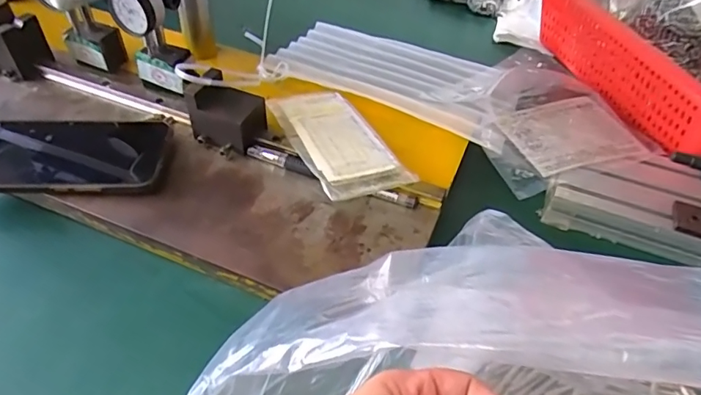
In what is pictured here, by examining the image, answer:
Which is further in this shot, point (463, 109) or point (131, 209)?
point (463, 109)

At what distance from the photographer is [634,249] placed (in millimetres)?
394

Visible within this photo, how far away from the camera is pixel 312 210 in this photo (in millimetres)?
387

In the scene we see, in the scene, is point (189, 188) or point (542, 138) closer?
point (189, 188)

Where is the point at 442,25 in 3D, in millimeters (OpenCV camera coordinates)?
(128, -239, 687)

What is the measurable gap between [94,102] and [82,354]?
0.828 ft

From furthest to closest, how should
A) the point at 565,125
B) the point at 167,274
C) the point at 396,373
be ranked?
1. the point at 565,125
2. the point at 167,274
3. the point at 396,373

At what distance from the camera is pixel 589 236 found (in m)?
0.405

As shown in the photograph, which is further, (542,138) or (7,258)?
(542,138)

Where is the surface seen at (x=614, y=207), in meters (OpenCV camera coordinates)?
(0.209, 0.008, 0.392)

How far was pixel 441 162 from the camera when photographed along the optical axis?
1.407ft

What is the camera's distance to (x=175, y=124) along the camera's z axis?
0.443 meters

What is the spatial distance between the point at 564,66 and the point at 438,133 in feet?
0.711

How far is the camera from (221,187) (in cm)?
39.9

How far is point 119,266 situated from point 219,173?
0.104 metres

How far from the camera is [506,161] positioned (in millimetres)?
424

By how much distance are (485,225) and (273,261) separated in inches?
6.26

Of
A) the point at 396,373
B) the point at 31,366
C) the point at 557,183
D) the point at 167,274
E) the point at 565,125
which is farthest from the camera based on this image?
the point at 565,125

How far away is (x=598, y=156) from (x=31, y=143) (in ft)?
1.625

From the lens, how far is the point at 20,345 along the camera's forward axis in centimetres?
32.2

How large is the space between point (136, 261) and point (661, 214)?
0.404m

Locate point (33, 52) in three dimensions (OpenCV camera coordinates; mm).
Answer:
(-306, -140, 477)

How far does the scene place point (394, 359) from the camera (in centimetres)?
28.2
